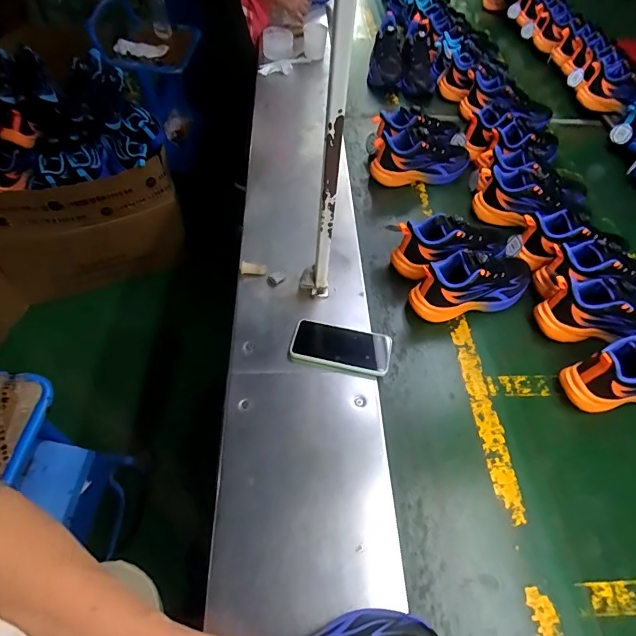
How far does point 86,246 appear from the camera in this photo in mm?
1460

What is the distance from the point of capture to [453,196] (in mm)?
1015

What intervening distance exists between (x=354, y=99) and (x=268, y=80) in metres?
0.268

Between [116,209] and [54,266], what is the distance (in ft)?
1.127

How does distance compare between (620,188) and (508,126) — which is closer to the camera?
(508,126)

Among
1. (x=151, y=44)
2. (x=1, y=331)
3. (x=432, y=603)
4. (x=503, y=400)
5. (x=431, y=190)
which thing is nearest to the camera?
(x=432, y=603)

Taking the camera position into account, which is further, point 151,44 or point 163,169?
point 151,44

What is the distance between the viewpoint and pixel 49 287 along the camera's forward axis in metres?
1.539

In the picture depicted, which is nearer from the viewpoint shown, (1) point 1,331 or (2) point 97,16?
(1) point 1,331

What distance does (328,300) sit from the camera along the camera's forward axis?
77.7cm

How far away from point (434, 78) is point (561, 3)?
0.645m

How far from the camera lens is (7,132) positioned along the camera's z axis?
1.196m

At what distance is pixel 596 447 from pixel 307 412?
17.93 inches

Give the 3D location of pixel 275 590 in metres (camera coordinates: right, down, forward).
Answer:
(-0.051, 0.324, 0.502)

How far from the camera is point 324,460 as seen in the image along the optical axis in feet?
2.001

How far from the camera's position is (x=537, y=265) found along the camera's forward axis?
84.6 cm

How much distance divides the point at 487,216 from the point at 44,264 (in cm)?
142.0

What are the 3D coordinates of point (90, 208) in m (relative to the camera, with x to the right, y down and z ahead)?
(-0.712, -0.343, 1.321)

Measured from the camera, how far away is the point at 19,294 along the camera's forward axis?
1492 mm

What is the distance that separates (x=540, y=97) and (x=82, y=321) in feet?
6.155

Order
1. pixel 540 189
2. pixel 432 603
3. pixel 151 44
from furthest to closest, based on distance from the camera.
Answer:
1. pixel 151 44
2. pixel 540 189
3. pixel 432 603

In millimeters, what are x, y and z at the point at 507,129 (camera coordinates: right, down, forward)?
(459, -458, 1025)

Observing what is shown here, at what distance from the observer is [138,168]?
1313 millimetres
